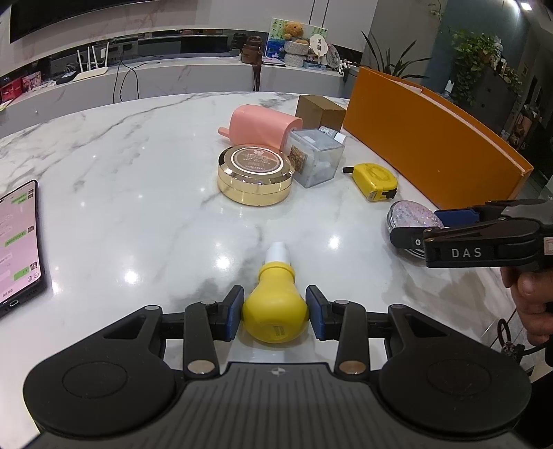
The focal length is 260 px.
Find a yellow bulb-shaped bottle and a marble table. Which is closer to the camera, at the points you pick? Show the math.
Yellow bulb-shaped bottle: pixel (275, 307), depth ≈ 12.3 cm
Marble table: pixel (138, 193), depth ≈ 22.1 cm
Depths: 12.3 < 22.1
Closer: yellow bulb-shaped bottle
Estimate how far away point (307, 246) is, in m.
0.21
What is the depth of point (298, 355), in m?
0.15
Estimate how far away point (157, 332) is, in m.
0.08
